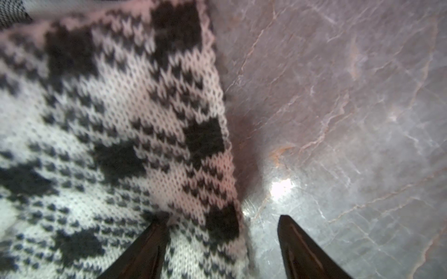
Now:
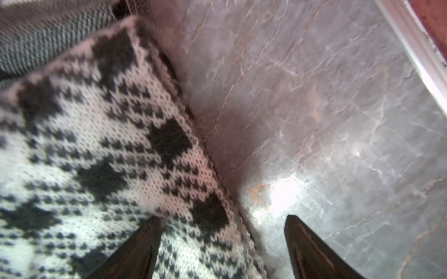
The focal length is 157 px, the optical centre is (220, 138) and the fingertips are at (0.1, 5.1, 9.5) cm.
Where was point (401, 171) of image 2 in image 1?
[439, 140]
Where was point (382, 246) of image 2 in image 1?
[409, 223]
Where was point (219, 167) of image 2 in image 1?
[239, 126]
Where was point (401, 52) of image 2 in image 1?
out of view
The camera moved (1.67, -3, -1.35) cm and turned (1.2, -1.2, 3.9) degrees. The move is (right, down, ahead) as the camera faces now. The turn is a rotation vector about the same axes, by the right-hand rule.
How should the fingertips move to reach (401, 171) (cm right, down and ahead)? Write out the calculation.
Match in image 1: (439, 140)
Lens distortion: small
With the camera's turn undone = (439, 140) rotated by (-1.2, 1.2, -3.9) degrees = (449, 128)
Parallax in x = 449 - 401 = 48 px
Pixels from centre = 449 - 220 = 229 px
Depth = (focal length * move right - pixels from centre * move ahead) / parallax = (157 * 1.67 - 229 * (-1.35)) / 48 = (262.19 - (-309.15)) / 48 = 571.34 / 48 = 11.9 cm
Right of the camera ≈ 13.8 cm
Down from the camera ≈ 2.3 cm
From the fingertips = (right, down, depth) - fingertips = (13.8, 2.3, 11.9) - (0.1, 5.1, 9.5) = (13.7, -2.8, 2.4) cm
Would the fingertips close on that exact spot? no
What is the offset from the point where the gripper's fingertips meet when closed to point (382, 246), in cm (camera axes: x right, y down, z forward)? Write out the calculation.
Match in image 1: (409, 223)
Lens distortion: small
With the camera's turn undone = (409, 223) rotated by (-1.2, 1.2, -3.9) degrees = (425, 216)
Parallax in x = 425 - 382 = 43 px
Pixels from centre = 425 - 220 = 205 px
Depth = (focal length * move right - pixels from centre * move ahead) / parallax = (157 * 1.67 - 205 * (-1.35)) / 43 = (262.19 - (-276.75)) / 43 = 538.94 / 43 = 12.5 cm
Right of the camera ≈ 12.9 cm
Down from the camera ≈ 8.1 cm
From the fingertips = (right, down, depth) - fingertips = (12.9, 8.1, 12.5) - (0.1, 5.1, 9.5) = (12.8, 3.0, 3.0) cm
Would the fingertips close on that exact spot? no
